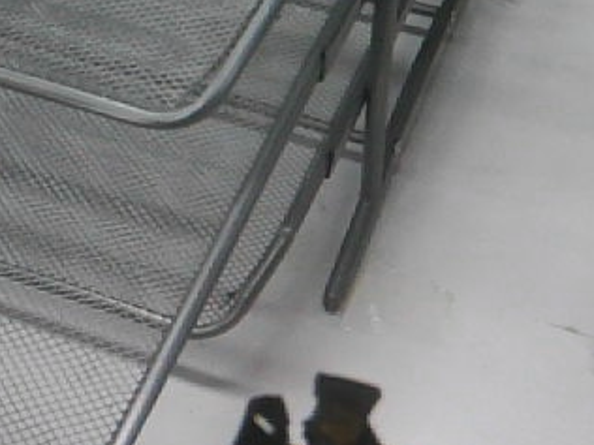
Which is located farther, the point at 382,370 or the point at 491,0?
the point at 491,0

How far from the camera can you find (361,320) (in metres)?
0.409

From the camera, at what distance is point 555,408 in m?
0.379

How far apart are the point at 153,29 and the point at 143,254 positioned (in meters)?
0.142

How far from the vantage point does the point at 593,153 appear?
0.451 meters

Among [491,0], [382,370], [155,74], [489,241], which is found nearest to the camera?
[155,74]

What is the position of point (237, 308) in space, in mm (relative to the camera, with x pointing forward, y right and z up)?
(362, -23, -34)

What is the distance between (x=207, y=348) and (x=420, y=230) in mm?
114

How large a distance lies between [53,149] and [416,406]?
218mm

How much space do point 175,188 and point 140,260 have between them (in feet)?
0.137

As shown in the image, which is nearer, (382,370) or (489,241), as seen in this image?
(382,370)

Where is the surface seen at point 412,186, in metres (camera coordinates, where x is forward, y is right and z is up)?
(0.449, 0.057, 0.017)

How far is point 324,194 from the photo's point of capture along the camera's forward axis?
0.449 metres

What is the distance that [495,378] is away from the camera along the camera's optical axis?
0.389 metres

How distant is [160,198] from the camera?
436 millimetres

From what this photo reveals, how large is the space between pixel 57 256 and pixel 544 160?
0.237 meters

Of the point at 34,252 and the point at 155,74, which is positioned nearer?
the point at 155,74

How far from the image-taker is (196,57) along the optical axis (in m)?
0.291

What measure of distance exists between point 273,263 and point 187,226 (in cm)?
7.5

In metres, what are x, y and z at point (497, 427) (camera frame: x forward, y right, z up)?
(0.376, 0.082, -0.083)

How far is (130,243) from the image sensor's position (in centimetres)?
42.4

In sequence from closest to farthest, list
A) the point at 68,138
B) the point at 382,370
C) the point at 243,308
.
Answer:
the point at 243,308 → the point at 382,370 → the point at 68,138

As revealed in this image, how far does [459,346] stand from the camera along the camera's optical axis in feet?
1.307
